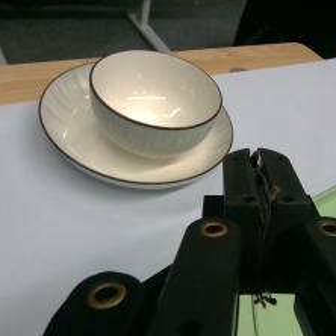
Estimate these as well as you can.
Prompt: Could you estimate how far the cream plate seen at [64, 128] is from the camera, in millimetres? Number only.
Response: 315

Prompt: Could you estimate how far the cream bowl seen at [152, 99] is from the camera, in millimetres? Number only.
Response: 334

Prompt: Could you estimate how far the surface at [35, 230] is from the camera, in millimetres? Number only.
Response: 260

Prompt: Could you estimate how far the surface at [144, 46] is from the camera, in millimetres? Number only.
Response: 1704

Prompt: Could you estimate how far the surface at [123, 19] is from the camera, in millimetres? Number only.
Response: 1870

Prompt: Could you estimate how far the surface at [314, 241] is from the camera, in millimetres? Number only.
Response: 66

